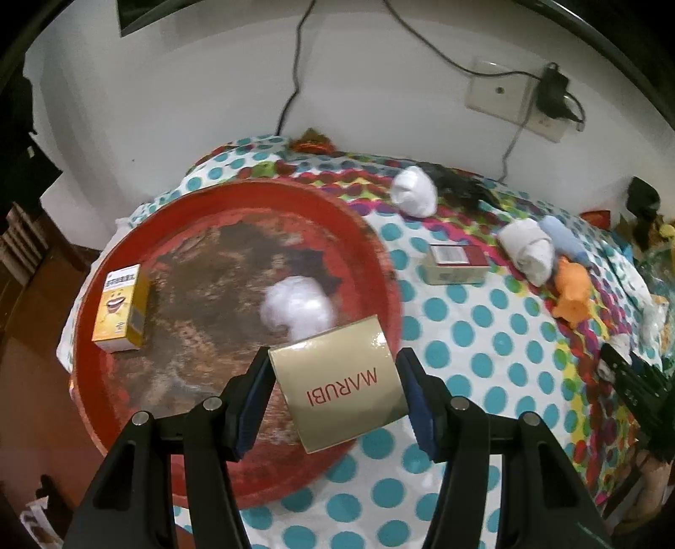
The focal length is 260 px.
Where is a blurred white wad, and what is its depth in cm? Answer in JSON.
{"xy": [295, 306], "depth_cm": 18.5}
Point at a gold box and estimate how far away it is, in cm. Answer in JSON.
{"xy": [338, 384], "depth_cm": 8.6}
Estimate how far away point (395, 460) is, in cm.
15.4
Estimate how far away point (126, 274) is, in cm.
20.8
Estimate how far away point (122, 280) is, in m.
0.20
